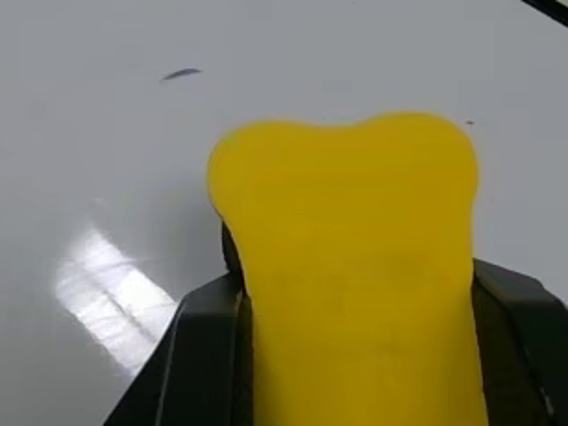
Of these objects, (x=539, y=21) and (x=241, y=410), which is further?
(x=539, y=21)

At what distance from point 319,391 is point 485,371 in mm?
20

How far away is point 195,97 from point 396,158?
61 mm

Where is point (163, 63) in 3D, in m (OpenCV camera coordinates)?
(-0.025, -0.031, 0.153)

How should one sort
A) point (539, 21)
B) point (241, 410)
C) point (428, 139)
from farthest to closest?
point (539, 21), point (428, 139), point (241, 410)

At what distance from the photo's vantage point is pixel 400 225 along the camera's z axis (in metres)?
0.10

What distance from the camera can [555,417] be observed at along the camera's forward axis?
0.07 metres

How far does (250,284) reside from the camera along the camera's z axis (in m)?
0.09

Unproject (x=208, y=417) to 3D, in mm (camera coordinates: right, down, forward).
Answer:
(-7, 19, 67)

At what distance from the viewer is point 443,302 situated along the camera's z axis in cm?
9.1

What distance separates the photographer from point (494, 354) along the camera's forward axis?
0.275 ft

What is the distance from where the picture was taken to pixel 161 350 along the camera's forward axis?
82mm

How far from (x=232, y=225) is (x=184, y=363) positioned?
0.084 feet

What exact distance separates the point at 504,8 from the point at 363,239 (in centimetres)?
7.9

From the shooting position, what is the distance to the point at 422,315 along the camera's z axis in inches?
3.56

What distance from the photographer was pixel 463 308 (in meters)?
0.09

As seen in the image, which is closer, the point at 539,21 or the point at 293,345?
the point at 293,345

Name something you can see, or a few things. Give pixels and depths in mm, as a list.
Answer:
- yellow eraser (365, 339): 89 mm
